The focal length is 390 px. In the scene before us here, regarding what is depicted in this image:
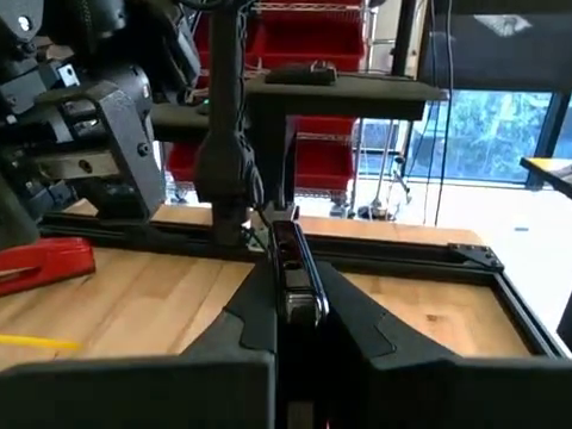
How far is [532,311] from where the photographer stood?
1.471 ft

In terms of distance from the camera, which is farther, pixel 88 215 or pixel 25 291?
pixel 88 215

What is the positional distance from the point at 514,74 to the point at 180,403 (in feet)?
11.051

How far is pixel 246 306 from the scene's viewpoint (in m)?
0.076

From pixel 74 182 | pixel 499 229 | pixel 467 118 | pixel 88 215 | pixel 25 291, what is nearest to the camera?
pixel 74 182

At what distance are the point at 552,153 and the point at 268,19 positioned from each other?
2.374 meters

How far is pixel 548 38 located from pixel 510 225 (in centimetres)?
130.4

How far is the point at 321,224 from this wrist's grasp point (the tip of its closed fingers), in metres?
0.566

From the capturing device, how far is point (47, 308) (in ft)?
1.458

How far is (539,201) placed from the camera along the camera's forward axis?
3044mm

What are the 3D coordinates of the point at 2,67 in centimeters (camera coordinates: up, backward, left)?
(6.4, -15.9, 12.3)

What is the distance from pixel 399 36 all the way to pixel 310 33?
90.8 centimetres

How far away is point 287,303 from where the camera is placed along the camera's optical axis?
0.260ft

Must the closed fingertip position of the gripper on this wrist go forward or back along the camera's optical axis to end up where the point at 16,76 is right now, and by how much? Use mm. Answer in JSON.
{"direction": "forward", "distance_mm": 54}

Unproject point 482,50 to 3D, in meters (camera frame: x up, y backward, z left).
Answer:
(1.160, -2.786, -1.384)

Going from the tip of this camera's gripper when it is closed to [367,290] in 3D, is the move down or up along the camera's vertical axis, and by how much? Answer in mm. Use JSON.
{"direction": "down", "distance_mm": 79}

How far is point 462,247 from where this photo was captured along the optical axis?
579mm

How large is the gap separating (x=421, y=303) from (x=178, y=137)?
2.246ft

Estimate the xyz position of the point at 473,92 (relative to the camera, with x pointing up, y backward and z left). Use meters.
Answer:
(0.925, -2.982, -1.417)

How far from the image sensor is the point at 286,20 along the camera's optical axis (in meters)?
2.035

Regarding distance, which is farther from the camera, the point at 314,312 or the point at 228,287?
the point at 228,287

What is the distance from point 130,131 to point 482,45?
3212mm

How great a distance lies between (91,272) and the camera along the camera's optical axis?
0.516m

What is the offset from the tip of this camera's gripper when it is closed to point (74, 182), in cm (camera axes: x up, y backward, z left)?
(3.2, -4.9, 9.5)

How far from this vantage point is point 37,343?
0.391 meters

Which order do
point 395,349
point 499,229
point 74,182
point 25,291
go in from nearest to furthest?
point 395,349 → point 74,182 → point 25,291 → point 499,229

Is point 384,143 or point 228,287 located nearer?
point 228,287
